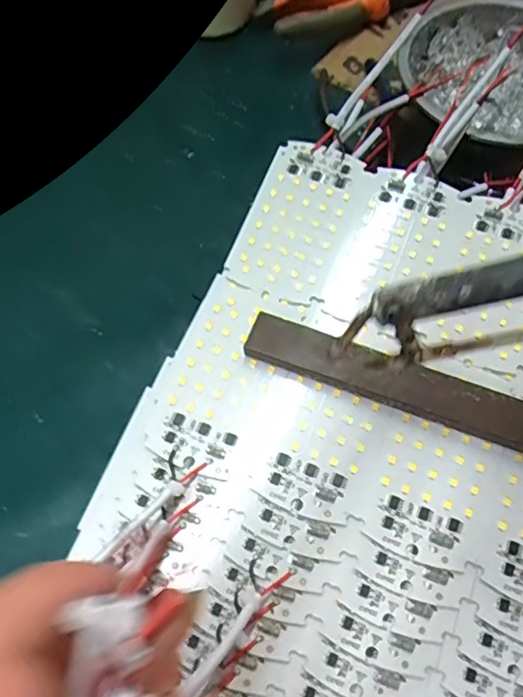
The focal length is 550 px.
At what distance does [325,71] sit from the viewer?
0.390 metres

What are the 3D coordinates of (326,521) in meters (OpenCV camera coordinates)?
(0.027, 0.072, 0.227)

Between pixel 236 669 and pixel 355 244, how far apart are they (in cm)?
19.8

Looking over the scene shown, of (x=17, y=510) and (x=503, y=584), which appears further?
(x=17, y=510)

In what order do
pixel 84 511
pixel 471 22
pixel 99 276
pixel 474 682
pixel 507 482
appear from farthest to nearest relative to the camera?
pixel 471 22 → pixel 99 276 → pixel 84 511 → pixel 507 482 → pixel 474 682

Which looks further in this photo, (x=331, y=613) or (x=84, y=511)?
(x=84, y=511)

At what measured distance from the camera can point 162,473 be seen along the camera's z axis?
0.788 ft

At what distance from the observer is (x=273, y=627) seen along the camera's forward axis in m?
0.218

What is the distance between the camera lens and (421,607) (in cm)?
21.6

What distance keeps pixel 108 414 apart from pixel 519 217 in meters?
0.227

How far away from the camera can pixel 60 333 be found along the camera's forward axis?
0.303 meters

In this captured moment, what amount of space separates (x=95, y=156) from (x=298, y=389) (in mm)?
217

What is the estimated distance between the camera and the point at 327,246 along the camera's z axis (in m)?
0.276

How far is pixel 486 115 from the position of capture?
0.364 meters

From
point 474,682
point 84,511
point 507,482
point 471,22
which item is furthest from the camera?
point 471,22

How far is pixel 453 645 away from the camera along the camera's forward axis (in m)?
0.211

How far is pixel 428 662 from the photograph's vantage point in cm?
21.0

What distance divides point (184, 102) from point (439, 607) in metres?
0.341

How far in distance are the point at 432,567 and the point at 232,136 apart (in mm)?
289

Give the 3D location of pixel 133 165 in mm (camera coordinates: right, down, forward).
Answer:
(-81, -115, 360)

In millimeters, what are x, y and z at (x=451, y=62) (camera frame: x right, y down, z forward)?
(124, -186, 370)

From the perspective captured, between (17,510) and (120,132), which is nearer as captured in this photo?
(17,510)

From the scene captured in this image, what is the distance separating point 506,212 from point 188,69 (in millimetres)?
243
